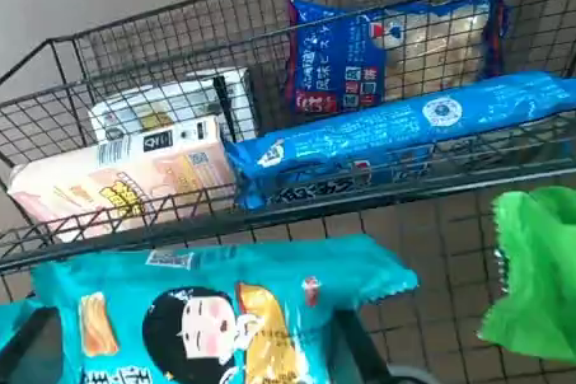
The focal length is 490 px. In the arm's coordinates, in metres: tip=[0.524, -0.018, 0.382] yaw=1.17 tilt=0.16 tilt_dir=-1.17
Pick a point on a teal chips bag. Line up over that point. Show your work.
Teal chips bag: pixel (224, 327)
Going straight down, the gripper lands at: (198, 317)
Gap right in the picture ≈ 0.009 m
Gap up in the picture ≈ 0.004 m
Picture right, in the arm's axes = (cos(yaw), sin(yaw)) = (cos(1.17), sin(1.17)) = (0.390, 0.921)
Picture up, in the arm's axes = (-sin(yaw), cos(yaw)) = (-0.921, 0.390)
Move = gap right · picture right + gap up · picture up = 0.009 · (0.390, 0.921) + 0.004 · (-0.921, 0.390) = (0.000, 0.010) m
Goal = tip + move = (0.524, -0.018) + (0.000, 0.010) = (0.524, -0.008) m
Distance to move = √(0.000² + 0.010²) = 0.010 m
Lined up to begin with (within 0.02 m)? 0.010 < 0.02, so yes
